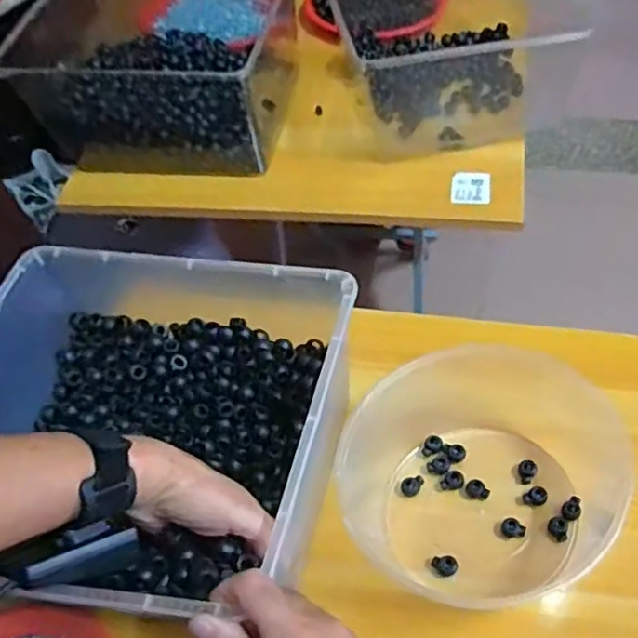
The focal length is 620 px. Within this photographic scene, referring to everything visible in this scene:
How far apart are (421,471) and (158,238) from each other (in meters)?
0.794

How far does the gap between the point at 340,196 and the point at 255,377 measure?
0.361 m

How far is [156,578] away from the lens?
450 millimetres

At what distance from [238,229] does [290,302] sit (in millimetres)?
593

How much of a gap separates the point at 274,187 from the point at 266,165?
0.092 ft

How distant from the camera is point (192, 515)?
0.439m

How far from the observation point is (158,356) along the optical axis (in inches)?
25.05

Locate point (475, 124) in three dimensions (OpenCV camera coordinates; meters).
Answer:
(0.227, -0.265, 0.907)

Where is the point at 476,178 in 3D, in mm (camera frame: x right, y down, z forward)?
(213, -179, 838)

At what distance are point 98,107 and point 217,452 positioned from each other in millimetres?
532

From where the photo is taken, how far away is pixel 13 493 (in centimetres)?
36.6

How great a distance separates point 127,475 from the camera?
41.5 centimetres

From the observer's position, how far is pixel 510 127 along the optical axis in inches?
34.95

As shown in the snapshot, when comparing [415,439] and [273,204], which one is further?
[273,204]

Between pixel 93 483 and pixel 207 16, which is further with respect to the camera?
pixel 207 16

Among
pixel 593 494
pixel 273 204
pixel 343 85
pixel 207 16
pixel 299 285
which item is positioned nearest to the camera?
pixel 593 494

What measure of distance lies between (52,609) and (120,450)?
0.777 ft

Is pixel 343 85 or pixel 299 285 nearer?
pixel 299 285

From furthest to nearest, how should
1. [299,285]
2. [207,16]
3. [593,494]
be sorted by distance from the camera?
1. [207,16]
2. [299,285]
3. [593,494]

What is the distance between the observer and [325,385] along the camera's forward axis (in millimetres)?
484

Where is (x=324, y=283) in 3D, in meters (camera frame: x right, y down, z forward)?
(0.010, -0.026, 0.567)

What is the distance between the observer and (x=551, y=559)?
1.586ft

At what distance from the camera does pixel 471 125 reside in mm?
907
